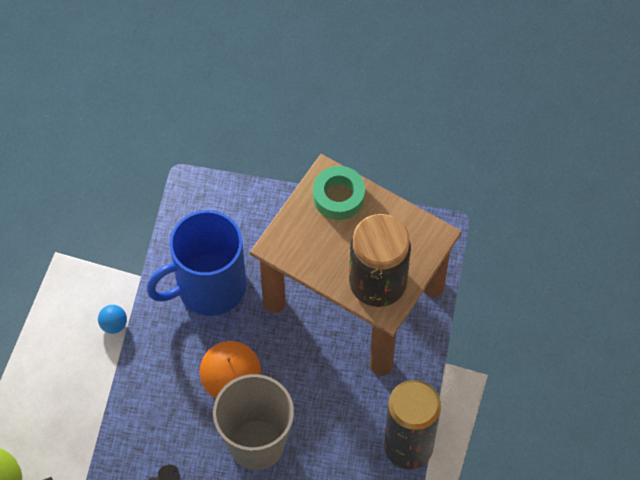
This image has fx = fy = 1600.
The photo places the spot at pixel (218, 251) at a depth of 6.0 feet.
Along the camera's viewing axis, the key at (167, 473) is 5.6 feet out.
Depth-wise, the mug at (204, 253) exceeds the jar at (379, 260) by 0.9 feet.
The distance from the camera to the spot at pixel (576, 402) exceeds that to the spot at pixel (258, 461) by 2.7 feet.
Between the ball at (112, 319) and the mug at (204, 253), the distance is 0.4 feet.
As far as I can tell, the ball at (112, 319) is 5.8 feet from the camera.
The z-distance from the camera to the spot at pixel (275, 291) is 5.7 feet.
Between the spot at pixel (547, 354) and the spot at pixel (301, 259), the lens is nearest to the spot at pixel (301, 259).
